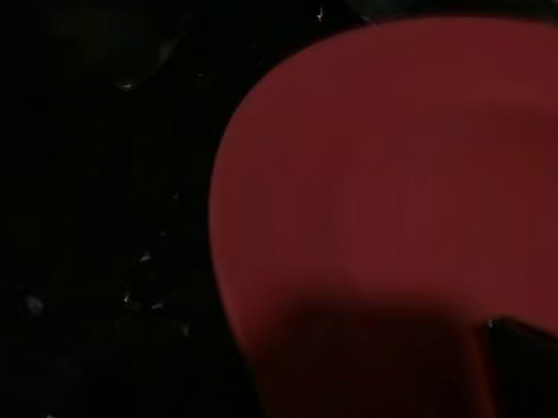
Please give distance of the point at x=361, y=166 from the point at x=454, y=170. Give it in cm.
Best guess: 3.1 cm.

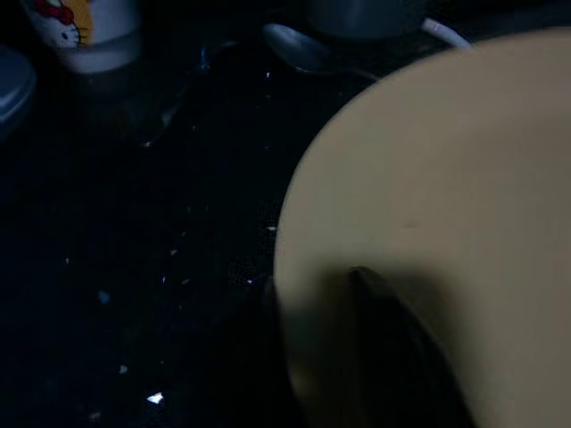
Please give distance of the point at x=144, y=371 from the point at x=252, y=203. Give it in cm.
Best guess: 8.2 cm.

